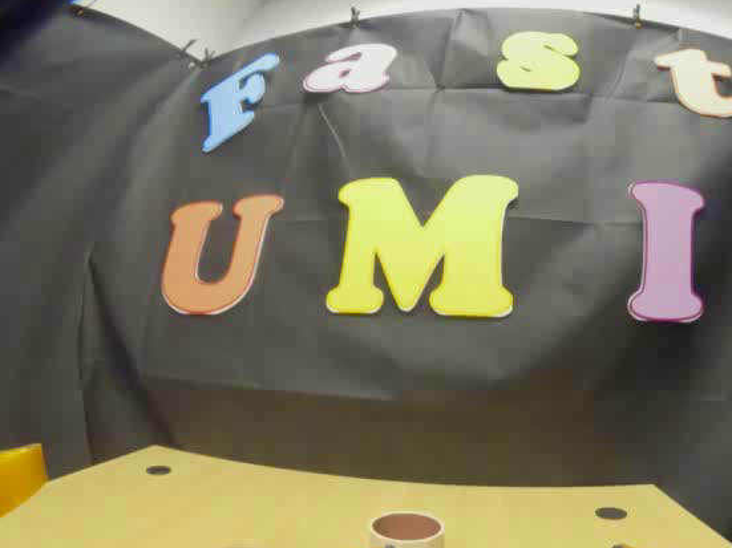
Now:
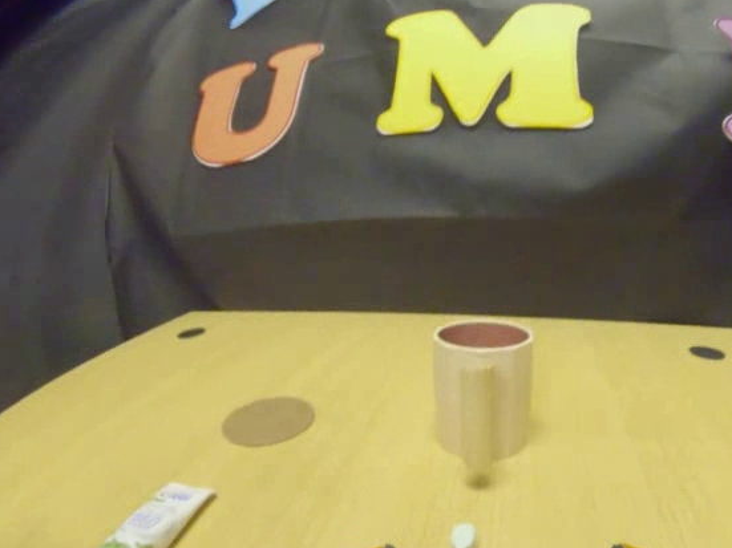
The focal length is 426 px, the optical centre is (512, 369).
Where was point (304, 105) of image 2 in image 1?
[264, 266]
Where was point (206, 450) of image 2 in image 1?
out of view
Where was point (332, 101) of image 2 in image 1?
[289, 267]
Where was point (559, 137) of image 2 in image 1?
[484, 326]
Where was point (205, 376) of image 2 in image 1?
[178, 518]
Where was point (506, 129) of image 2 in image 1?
[438, 316]
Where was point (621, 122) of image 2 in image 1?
[537, 309]
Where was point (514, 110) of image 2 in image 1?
[445, 298]
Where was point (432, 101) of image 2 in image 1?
[374, 282]
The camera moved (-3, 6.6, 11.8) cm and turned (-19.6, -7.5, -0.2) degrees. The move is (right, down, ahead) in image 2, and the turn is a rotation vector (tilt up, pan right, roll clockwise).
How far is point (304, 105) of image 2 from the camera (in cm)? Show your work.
Same point in image 1: (264, 266)
Lens distortion: too large to triangulate
Depth ≈ 54.7 cm
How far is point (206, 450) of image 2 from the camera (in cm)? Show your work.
Same point in image 1: out of view, so can't triangulate
Depth ≈ 30.4 cm
